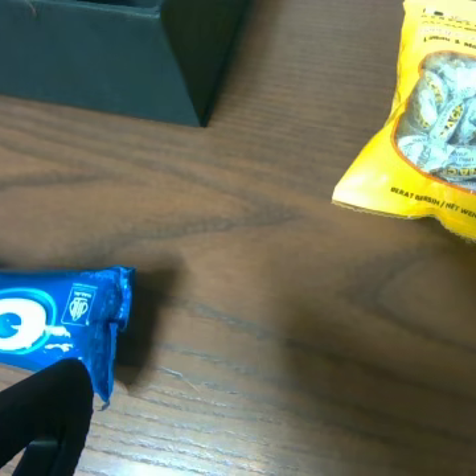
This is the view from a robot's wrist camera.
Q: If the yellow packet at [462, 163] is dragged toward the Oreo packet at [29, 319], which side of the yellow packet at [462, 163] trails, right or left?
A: Right
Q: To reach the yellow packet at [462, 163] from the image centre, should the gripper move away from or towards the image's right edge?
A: Towards
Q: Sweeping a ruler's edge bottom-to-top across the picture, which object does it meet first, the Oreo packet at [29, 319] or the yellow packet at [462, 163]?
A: The Oreo packet
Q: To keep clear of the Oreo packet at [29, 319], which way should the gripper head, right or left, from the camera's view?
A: Right
